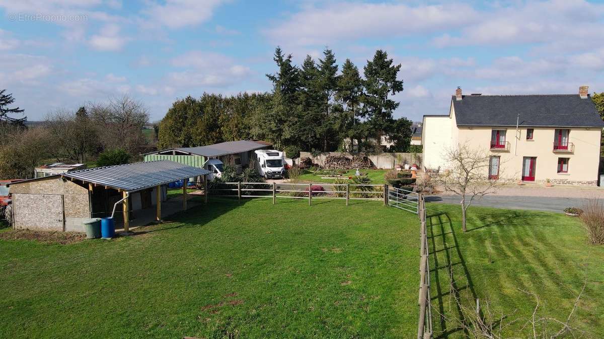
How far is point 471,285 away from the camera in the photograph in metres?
9.62

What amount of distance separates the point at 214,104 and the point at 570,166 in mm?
42202

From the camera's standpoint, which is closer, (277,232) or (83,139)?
(277,232)

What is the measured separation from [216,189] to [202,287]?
14124mm

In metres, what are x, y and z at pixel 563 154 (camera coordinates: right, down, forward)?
(21.01, -1.21, 29.48)

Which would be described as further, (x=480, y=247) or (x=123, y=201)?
(x=123, y=201)

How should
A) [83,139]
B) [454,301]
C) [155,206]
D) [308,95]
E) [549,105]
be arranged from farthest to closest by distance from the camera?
[308,95]
[83,139]
[549,105]
[155,206]
[454,301]

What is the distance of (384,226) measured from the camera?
51.5ft

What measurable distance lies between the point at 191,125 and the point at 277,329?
4727 cm

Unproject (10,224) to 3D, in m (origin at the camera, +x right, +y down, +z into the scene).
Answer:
(-13.02, 2.45, 16.41)

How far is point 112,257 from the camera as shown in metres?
11.9

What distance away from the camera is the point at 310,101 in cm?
4653

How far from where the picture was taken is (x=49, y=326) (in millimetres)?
7508

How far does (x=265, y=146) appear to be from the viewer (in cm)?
3947

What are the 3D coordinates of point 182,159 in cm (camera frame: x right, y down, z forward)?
(-876, -70, 2689)

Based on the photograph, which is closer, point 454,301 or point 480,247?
point 454,301

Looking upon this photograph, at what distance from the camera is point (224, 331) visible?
729 cm

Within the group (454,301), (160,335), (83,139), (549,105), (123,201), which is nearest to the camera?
(160,335)

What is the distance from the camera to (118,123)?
4328cm

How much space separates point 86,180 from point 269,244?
750cm

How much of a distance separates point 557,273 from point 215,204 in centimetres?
1639

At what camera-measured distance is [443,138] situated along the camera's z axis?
123 feet

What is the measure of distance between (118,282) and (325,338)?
602cm
